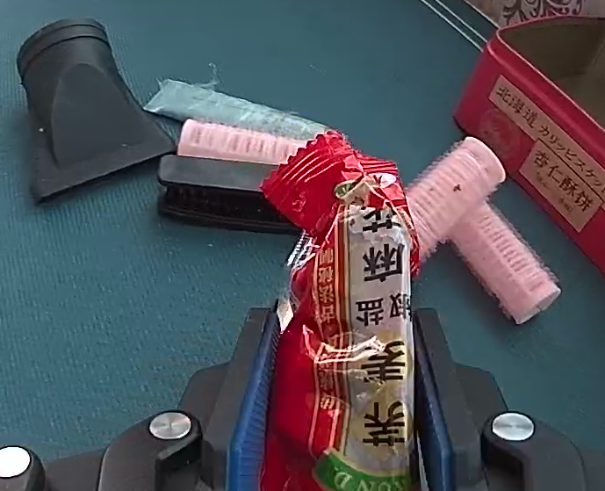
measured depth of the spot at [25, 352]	18.2 centimetres.
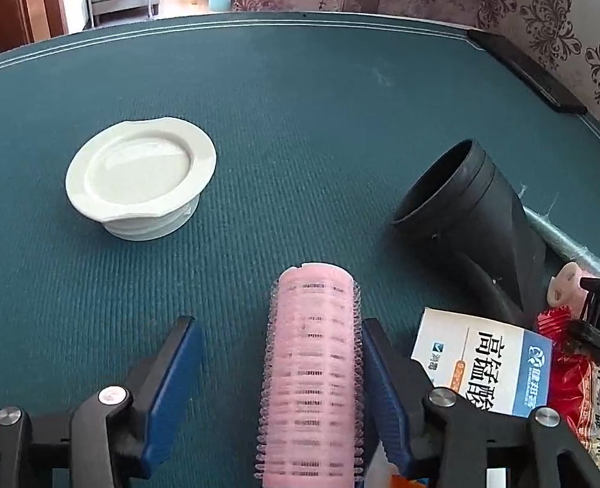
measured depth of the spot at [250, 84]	23.1 centimetres.
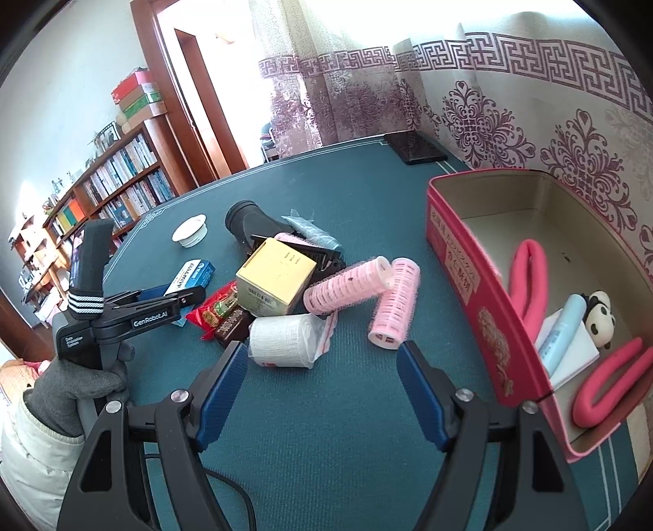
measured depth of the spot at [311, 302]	19.7 centimetres.
